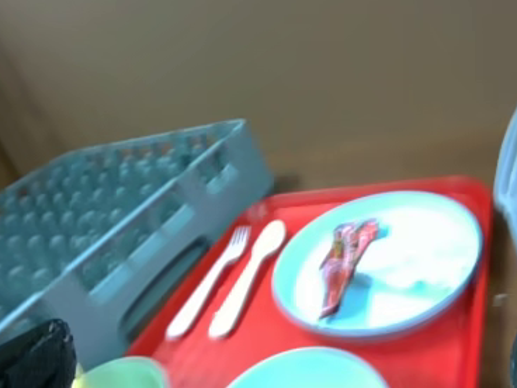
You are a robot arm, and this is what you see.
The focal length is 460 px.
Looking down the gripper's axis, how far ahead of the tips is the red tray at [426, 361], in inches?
6.1 inches
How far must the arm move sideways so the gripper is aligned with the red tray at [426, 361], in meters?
0.090 meters to the right
